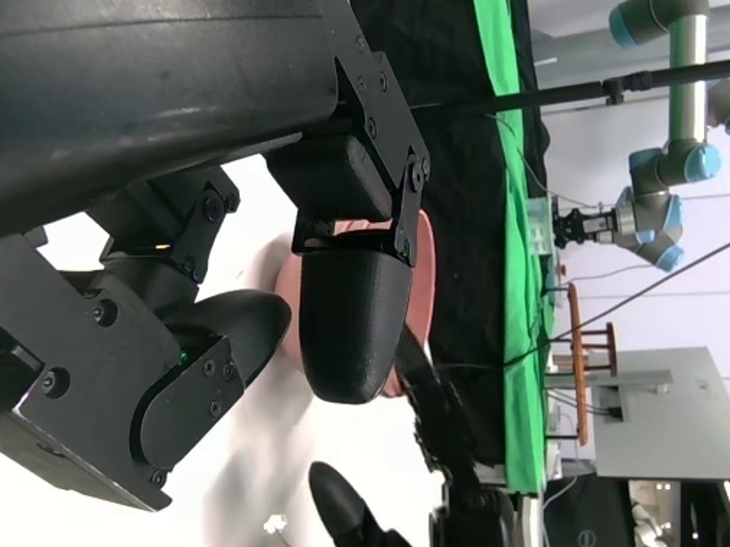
**Question:** How far into the scene is the surface at (214, 373), counting from the camera, in cm?
**Answer:** 10.7 cm.

**Question:** The surface at (289, 394) is how far from the camera, in cm?
**Answer:** 37.4 cm.

**Question:** Of the surface at (341, 406) and the surface at (606, 445), which sits deeper in the scene?
**Answer:** The surface at (606, 445).

**Question:** What's the depth of the surface at (600, 162) in this frame, in cm?
**Answer:** 205.6 cm.

**Question:** How far away does the surface at (538, 97) sit from the point where this was shot, in cm?
**Answer:** 87.6 cm.

